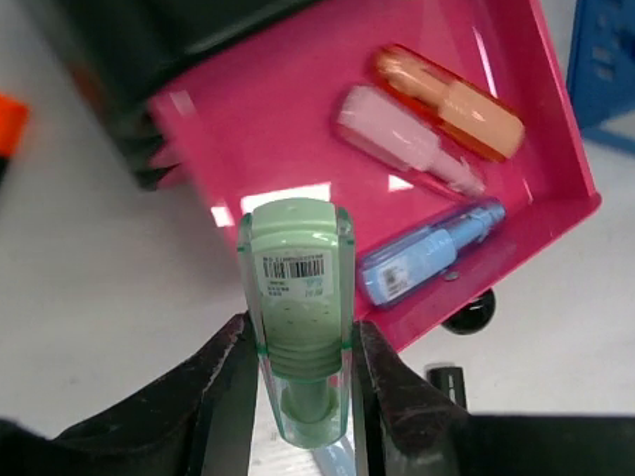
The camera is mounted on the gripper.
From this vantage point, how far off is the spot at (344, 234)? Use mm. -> Around 125 mm
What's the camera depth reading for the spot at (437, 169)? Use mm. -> Around 259 mm
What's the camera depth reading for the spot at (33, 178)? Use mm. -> Around 329 mm
